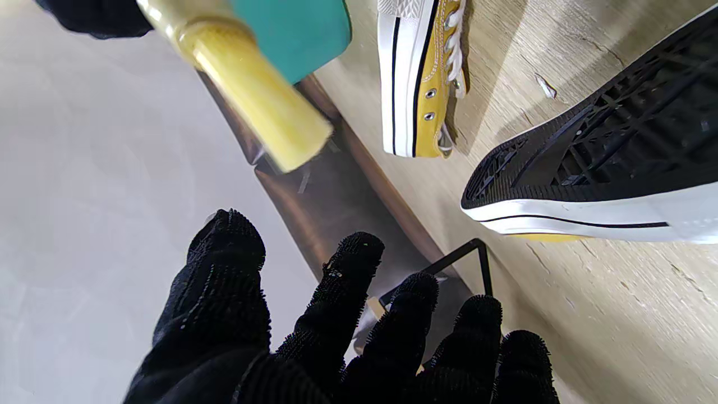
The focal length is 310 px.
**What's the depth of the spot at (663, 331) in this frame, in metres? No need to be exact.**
0.21m

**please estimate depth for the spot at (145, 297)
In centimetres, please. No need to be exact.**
56cm

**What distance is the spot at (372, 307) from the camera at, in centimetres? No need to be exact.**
38cm

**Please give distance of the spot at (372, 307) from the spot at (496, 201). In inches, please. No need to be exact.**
9in

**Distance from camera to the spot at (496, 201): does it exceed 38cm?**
No

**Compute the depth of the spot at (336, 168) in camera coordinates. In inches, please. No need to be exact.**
26in

